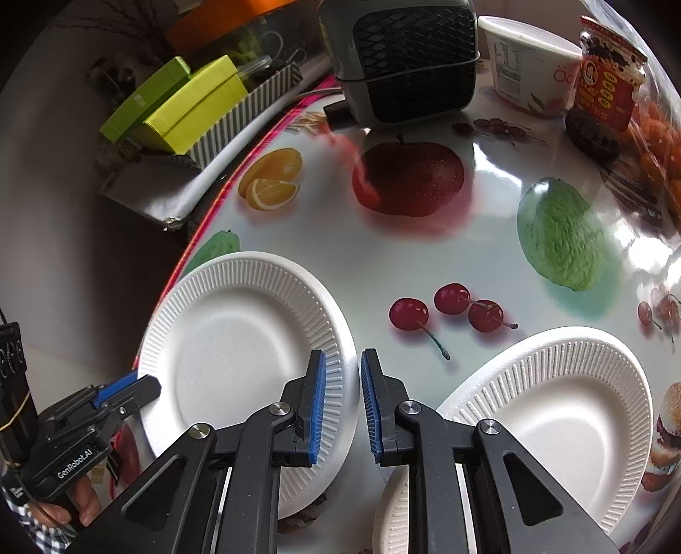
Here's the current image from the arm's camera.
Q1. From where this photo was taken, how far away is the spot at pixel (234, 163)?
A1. 30.9 cm.

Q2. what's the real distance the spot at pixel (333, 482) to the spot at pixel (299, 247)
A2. 14.6 cm.

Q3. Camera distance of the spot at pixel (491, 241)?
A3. 13.5 cm.

